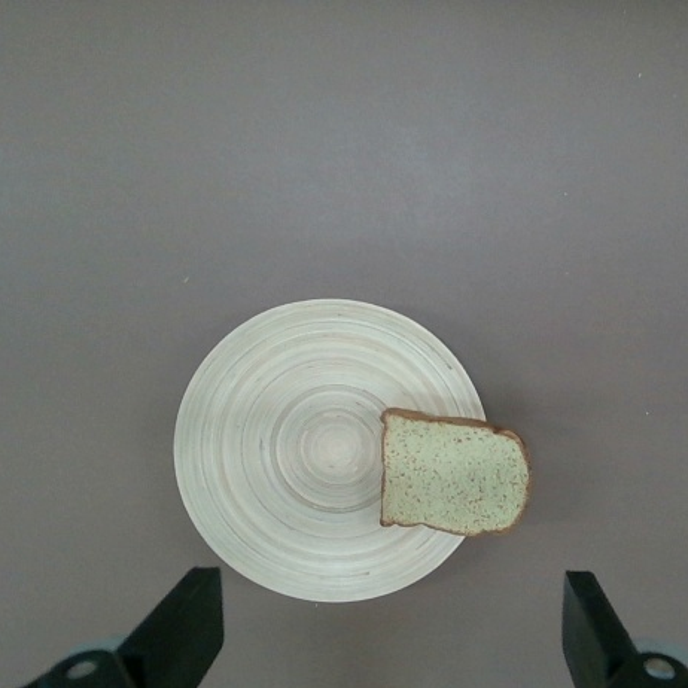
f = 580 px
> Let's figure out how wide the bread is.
13.7 centimeters.
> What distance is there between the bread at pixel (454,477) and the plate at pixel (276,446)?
17.8 centimeters.
